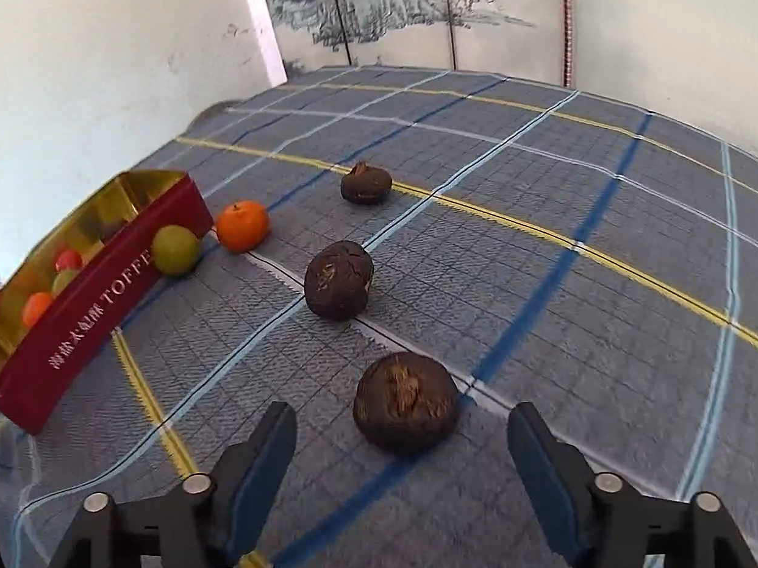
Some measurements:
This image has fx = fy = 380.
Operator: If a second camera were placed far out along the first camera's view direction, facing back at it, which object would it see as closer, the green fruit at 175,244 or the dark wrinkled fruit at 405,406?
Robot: The green fruit.
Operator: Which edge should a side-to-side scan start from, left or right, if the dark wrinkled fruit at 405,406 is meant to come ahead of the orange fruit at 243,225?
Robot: Right.
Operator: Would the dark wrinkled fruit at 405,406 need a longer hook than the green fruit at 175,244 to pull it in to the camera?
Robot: No.
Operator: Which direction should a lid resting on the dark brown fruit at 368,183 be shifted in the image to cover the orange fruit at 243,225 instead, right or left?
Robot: Left.
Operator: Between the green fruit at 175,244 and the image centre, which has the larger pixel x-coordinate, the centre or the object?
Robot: The centre.
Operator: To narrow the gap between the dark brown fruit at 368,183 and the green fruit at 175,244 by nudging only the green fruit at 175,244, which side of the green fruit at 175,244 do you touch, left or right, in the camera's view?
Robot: Left.
